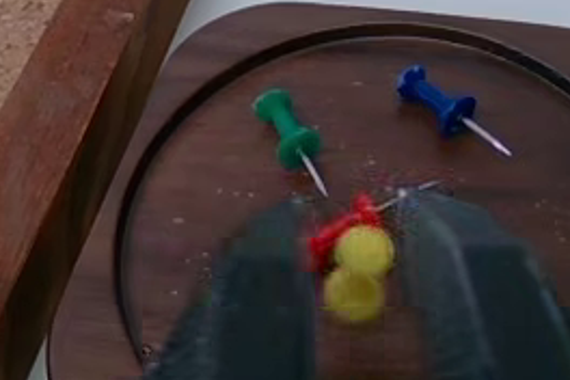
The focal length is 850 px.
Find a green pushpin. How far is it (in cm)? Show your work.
Position in the image: (296, 143)
Edge pixels: (270, 89), (318, 189)
Span in pixels = √((318 − 270)² + (189 − 89)²) = 111 px
Real span ≈ 1.9 cm
Depth = focal length × real span / span in pixels = 850 × 1.9 / 111 = 14.5 cm
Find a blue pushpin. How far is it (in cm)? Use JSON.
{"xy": [456, 111], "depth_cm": 14.0}
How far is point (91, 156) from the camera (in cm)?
14.6
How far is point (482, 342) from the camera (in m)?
0.070
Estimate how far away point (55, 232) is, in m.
0.137
